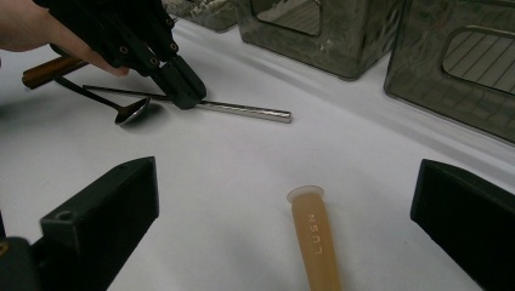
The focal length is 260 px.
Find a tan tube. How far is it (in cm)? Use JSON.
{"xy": [305, 197], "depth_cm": 14.8}
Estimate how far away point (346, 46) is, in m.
0.205
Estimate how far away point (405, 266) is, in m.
0.126
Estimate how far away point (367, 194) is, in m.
0.153
